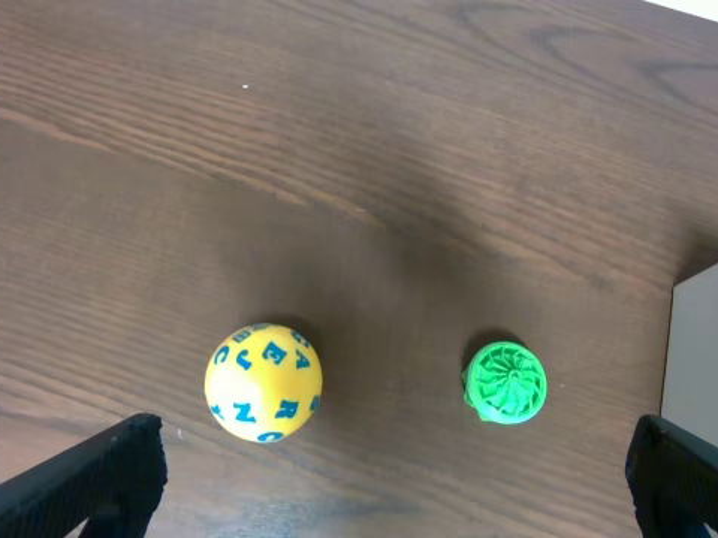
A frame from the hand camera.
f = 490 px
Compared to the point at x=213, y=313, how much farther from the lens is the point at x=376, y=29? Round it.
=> 11 cm.
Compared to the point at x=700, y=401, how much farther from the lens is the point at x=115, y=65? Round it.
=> 12 cm.
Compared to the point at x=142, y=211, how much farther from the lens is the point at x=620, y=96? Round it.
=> 8 cm.
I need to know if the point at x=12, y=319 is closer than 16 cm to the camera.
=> Nope.
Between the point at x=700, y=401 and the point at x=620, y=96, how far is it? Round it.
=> 29 cm.
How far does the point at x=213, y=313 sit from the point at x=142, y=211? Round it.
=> 10 cm.
